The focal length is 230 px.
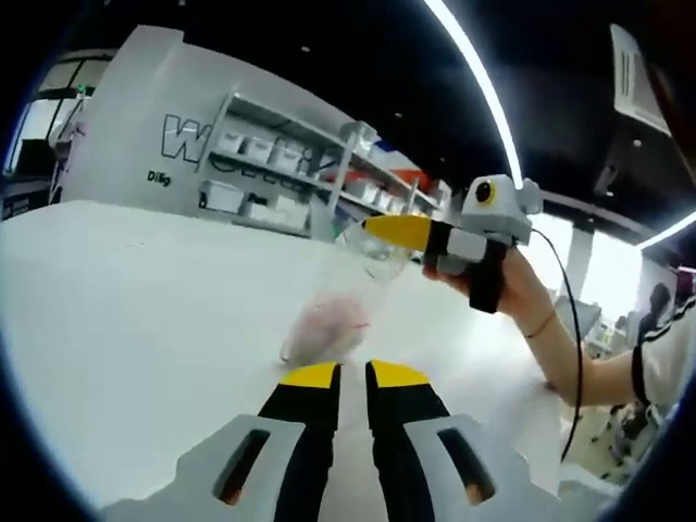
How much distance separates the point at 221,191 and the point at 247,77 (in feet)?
5.778

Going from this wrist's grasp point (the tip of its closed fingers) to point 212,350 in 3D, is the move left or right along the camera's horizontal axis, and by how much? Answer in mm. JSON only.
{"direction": "left", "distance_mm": 116}

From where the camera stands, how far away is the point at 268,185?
9.988ft

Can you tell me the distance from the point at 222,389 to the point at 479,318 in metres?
0.611

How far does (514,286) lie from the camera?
0.199 metres

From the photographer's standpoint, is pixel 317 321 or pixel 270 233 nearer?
pixel 317 321

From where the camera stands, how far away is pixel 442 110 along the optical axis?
2783mm

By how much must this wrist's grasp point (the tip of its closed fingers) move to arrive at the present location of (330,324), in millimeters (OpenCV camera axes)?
(-16, -1, 54)

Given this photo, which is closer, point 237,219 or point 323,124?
point 237,219

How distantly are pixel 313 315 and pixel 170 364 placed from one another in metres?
0.124

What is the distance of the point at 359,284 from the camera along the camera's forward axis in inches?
7.20

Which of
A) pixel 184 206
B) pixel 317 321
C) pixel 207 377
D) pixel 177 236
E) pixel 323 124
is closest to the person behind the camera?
pixel 207 377

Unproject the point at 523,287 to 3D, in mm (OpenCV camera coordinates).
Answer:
(179, 26, 194)

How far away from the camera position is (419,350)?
285 millimetres

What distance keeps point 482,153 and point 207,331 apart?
4699 mm

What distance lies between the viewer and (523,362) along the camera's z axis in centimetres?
30.1

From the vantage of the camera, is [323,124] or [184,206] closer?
[184,206]

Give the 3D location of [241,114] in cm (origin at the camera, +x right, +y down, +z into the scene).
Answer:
(-143.0, -189.7, 227.4)

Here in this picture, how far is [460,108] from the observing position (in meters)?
2.533

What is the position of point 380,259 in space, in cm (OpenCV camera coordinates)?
(2.1, -0.3, 18.6)

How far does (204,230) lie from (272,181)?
272.2cm

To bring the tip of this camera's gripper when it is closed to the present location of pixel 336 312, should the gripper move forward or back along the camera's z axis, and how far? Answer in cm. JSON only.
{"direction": "forward", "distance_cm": 5.5}

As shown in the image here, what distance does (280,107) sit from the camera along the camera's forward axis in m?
2.668

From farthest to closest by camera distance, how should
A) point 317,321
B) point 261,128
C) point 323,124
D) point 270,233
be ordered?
point 323,124 → point 261,128 → point 270,233 → point 317,321

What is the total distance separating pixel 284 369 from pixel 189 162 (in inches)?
122.16

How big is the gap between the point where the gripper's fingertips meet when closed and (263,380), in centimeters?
8.2

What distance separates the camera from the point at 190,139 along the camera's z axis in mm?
2059
